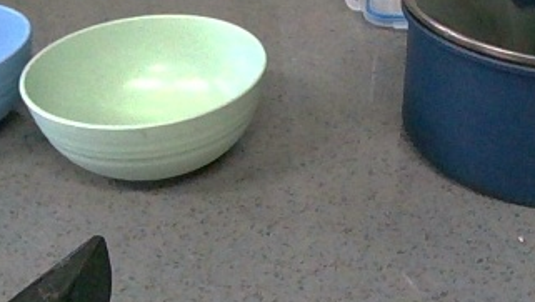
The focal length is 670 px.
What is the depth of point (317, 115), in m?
0.42
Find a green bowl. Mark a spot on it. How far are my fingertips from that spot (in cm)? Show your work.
Where the fingertips would meet: pixel (367, 256), depth: about 10.0 cm
Green bowl: pixel (145, 97), depth: about 41.6 cm
Ahead = object depth - fingertip depth = 41.6 - 10.0 = 31.6 cm
Right of the fingertips: about -11.4 cm
Down from the fingertips: about -2.8 cm
Total distance = sqrt(ahead^2 + right^2 + down^2) = sqrt(31.6^2 + (-11.4)^2 + (-2.8)^2) = 33.7 cm
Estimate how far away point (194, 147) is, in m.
0.33
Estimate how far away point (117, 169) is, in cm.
32.9
